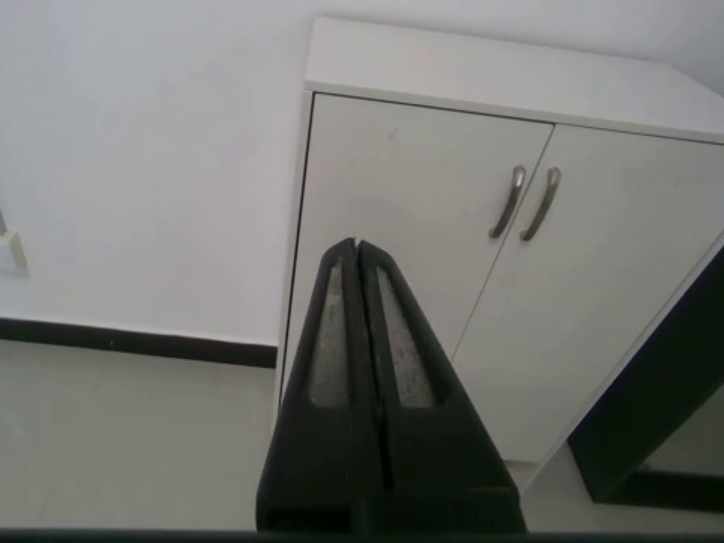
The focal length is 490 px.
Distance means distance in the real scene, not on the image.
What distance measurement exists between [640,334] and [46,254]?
93.7 cm

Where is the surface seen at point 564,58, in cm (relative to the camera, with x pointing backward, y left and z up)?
(-63.0, -24.6, 26.1)

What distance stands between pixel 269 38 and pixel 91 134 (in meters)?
0.31

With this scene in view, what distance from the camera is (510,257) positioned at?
0.56 m

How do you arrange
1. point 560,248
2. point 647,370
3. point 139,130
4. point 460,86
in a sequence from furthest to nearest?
point 647,370 > point 139,130 > point 560,248 > point 460,86

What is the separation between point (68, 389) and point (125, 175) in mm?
457

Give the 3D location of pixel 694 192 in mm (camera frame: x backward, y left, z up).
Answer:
(-525, -330, 79)

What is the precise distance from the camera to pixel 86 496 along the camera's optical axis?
0.77 m

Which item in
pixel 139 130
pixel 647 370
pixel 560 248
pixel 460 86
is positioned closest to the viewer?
pixel 460 86

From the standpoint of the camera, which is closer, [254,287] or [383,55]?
[383,55]

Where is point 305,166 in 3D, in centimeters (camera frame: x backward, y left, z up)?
(-46.0, 5.4, 9.8)

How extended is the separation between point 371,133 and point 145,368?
760mm

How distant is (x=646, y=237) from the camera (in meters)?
0.56

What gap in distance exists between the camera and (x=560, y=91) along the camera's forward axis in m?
0.52

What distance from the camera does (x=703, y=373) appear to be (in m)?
0.74

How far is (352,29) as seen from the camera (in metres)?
0.59

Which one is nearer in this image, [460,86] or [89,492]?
[460,86]

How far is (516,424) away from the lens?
2.543 ft

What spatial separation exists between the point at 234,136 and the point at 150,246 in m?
0.27

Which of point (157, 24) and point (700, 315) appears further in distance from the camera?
point (700, 315)

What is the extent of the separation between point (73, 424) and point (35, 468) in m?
0.09

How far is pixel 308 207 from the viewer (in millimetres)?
491

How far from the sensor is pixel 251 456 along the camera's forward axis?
885 mm
